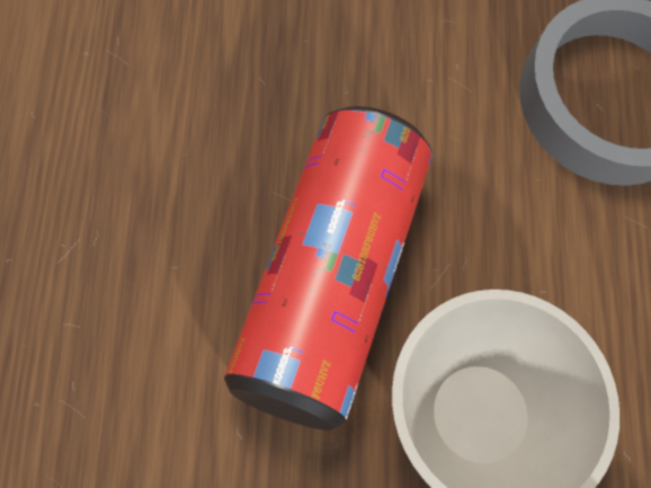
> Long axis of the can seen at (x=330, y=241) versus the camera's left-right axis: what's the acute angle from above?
71 degrees
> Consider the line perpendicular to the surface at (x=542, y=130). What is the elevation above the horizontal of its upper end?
0 degrees
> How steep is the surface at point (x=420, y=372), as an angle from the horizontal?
59 degrees
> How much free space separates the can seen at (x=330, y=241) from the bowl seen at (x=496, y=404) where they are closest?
0.014 m
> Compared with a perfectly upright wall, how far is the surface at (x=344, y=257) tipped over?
83 degrees
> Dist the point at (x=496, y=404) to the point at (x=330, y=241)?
0.110 m
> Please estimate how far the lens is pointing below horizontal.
71 degrees
